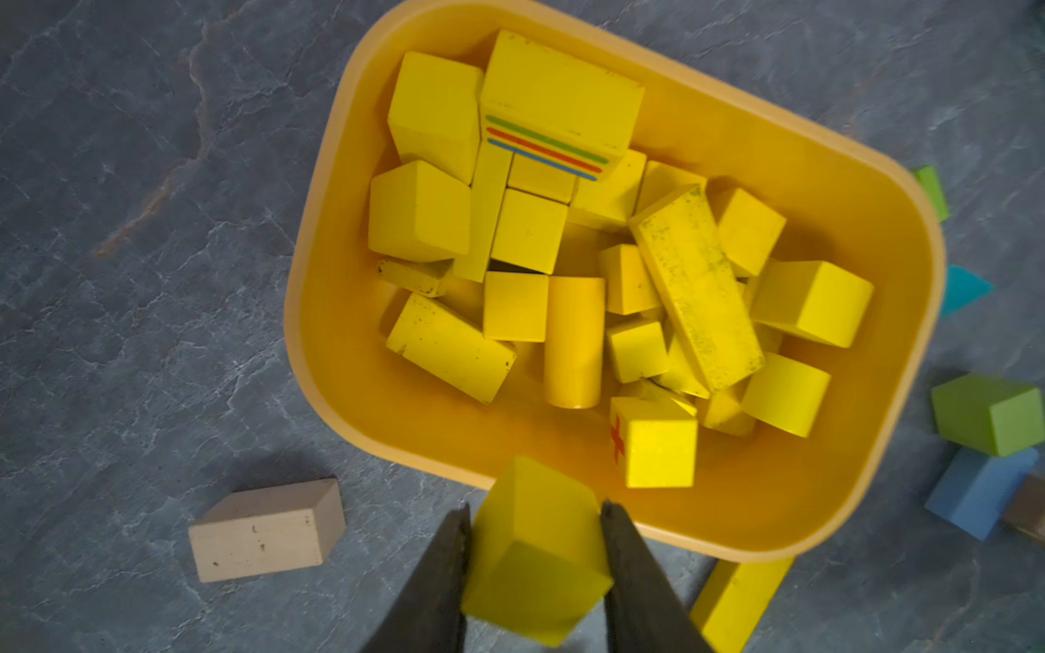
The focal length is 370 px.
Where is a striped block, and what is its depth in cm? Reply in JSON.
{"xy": [556, 107], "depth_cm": 13.5}
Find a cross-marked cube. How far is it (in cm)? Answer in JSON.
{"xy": [659, 450], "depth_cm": 15.3}
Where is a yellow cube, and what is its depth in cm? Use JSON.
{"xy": [537, 570], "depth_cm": 7.3}
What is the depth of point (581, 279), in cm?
17.0
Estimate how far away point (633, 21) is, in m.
0.192
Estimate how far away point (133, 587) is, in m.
0.208
